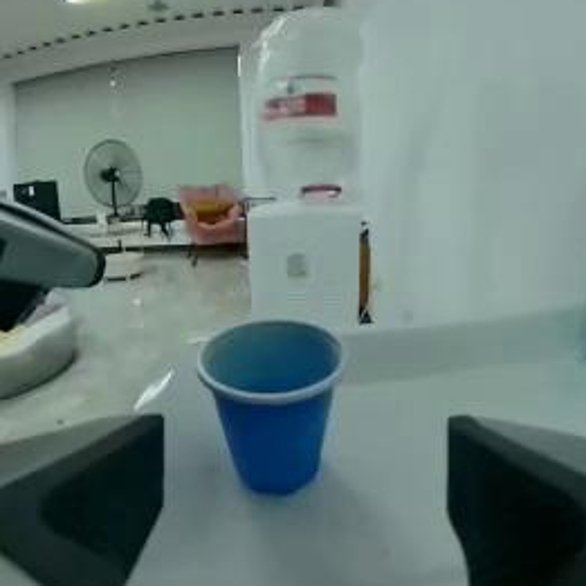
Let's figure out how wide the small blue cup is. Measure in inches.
2.1 inches

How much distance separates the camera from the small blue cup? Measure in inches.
5.3 inches

